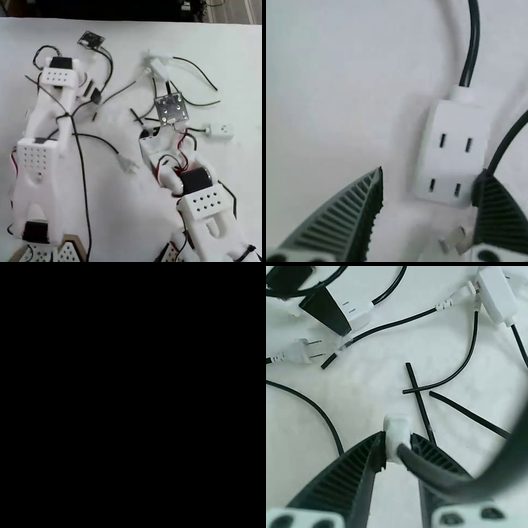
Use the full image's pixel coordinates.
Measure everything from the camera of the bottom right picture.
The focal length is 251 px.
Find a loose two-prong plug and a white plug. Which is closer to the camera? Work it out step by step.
Loose two-prong plug: at (295, 352), depth ≈ 24.2 cm
White plug: at (394, 428), depth ≈ 12.4 cm
Comparison: 12.4 < 24.2
Closer to the camera: white plug
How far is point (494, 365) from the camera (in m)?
0.24
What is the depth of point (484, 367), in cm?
23.7
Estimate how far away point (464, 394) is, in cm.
22.8
